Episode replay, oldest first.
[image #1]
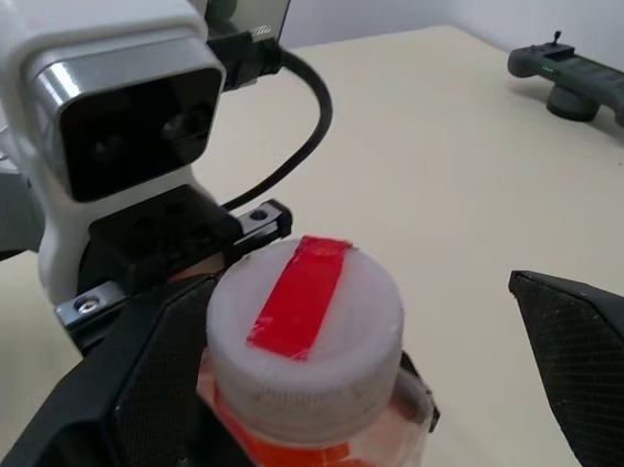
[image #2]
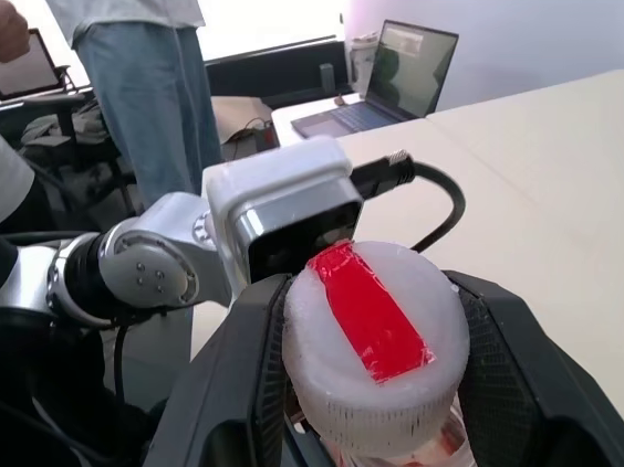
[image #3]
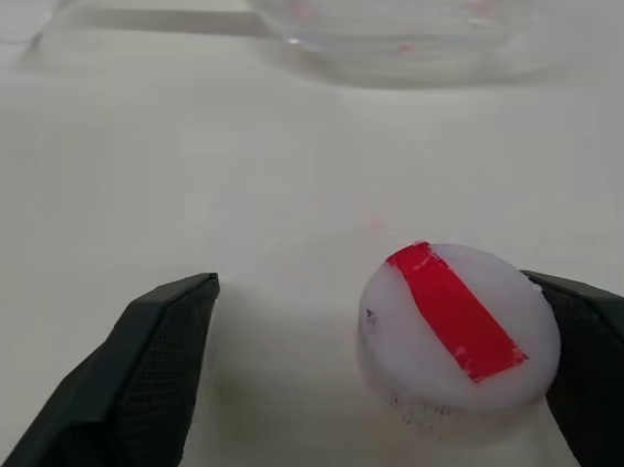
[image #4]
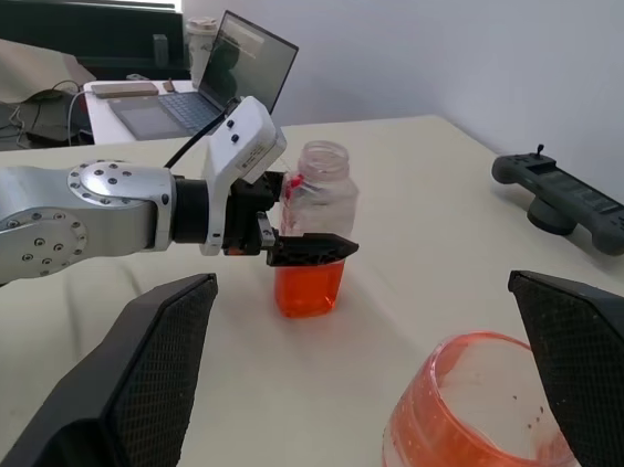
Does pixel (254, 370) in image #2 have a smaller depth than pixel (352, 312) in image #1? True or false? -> true
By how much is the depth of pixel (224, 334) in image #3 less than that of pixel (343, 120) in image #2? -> 1030 mm
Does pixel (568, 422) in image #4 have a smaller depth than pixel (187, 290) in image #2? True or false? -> true
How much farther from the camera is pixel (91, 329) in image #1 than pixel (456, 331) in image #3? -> 41 mm
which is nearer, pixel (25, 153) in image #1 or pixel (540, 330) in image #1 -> pixel (540, 330) in image #1
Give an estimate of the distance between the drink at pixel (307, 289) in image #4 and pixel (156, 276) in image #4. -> about 147 mm
